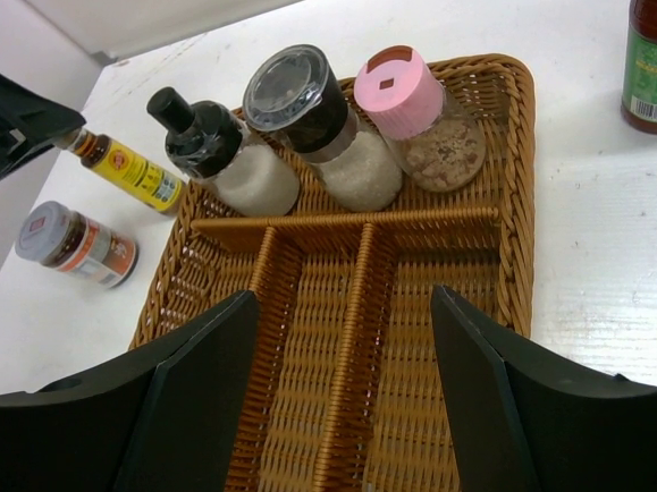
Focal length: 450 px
Q: Range to the pink-lidded jar at (436, 140) (centimetres)? Number only.
A: 29.0
Q: Confirm or deny: the white-lidded jar at (59, 238) is wider than 3cm.
A: Yes
Q: Teleop here, how wide is the pink-lidded jar at (436, 140) so I can set the jaws (centimetres)? Number only.
A: 4.9
